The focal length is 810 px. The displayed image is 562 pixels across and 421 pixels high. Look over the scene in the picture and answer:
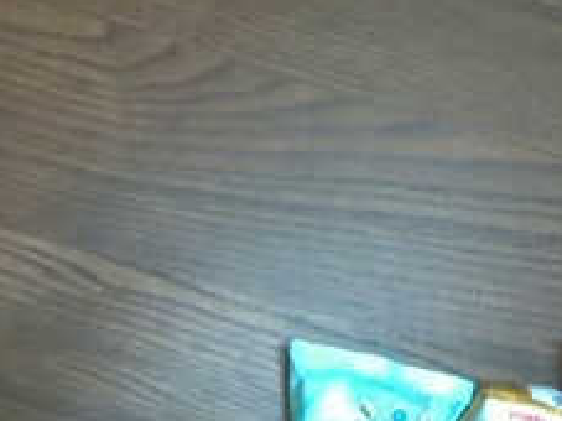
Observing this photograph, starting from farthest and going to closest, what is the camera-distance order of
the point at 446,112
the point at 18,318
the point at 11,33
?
the point at 446,112
the point at 11,33
the point at 18,318

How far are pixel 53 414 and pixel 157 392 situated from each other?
51 mm

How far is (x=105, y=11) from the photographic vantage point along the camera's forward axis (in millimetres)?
430

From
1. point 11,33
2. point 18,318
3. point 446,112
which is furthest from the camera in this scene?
point 446,112

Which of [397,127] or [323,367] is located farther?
[397,127]

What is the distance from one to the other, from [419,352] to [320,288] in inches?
2.36

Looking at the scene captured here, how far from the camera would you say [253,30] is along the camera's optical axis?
0.442 meters

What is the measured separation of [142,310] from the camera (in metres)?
0.397

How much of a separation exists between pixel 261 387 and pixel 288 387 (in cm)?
1.4

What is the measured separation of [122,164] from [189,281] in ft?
0.229

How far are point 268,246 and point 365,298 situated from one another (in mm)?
56

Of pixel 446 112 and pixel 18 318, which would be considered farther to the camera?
pixel 446 112

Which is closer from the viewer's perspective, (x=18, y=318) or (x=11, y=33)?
(x=18, y=318)

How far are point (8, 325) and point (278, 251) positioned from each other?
0.459 feet

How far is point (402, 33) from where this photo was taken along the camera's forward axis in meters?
0.456

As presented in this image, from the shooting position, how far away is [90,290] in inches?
15.55

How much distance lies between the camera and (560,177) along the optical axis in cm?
45.3

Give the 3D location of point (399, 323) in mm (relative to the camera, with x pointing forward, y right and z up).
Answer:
(418, 60, -58)

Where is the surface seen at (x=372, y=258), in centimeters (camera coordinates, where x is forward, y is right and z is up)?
(42.3, 4.6, -2.5)

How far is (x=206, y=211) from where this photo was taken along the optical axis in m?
0.414

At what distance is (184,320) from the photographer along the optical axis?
0.400 metres

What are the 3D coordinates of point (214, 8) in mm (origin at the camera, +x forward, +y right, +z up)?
(441, -38, 110)

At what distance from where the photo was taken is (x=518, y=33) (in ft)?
1.538
